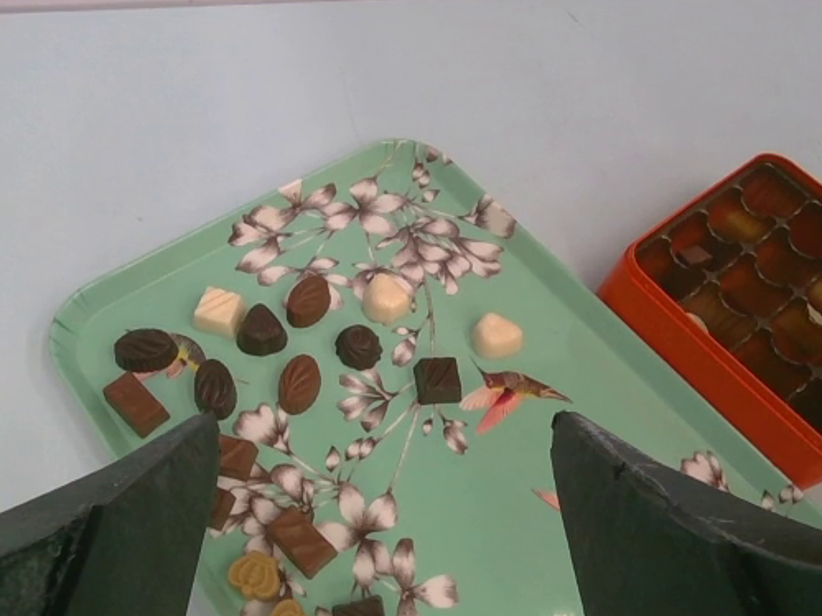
remaining stroke from the gripper tips to the chocolate near (358, 346)	0.17m
remaining stroke from the gripper tips to the orange box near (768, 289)	0.22m
remaining stroke from the gripper tips to the flowery green tray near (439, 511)	0.08m
lateral correction for the chocolate near (358, 346)	Left
the orange box left/right of gripper	Right
